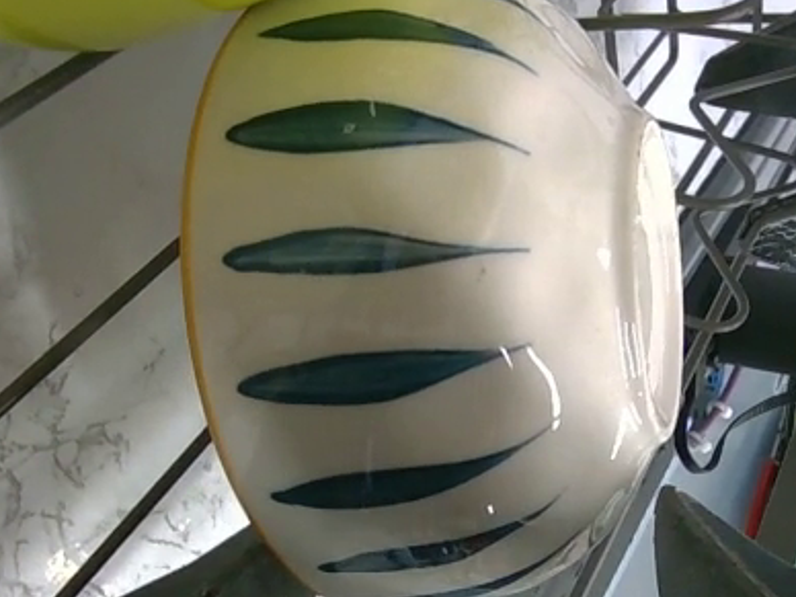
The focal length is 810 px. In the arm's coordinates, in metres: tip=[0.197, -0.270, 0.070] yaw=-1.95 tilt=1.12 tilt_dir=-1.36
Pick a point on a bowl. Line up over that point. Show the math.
Bowl: at (433, 290)
Going straight down, the gripper lands at: (235, 441)
Error right in the image ≈ -0.041 m, after correcting for the viewing angle (in raw pixels, the point is right of the landing spot)
Error up in the image ≈ 0.051 m
Image right, in the arm's axes = (cos(yaw), sin(yaw)) = (cos(-1.95), sin(-1.95)) = (-0.370, -0.929)
Image up, in the arm's axes = (-sin(yaw), cos(yaw)) = (0.929, -0.370)
Move = error right · image right + error up · image up = -0.041 · (-0.370, -0.929) + 0.051 · (0.929, -0.370) = (0.063, 0.019) m
New position = tip + move = (0.197, -0.270) + (0.063, 0.019) = (0.260, -0.251) m
Distance to move = √(0.063² + 0.019²) = 0.066 m
Already lined up (within 0.02 m)? 0.066 ≥ 0.02, so no
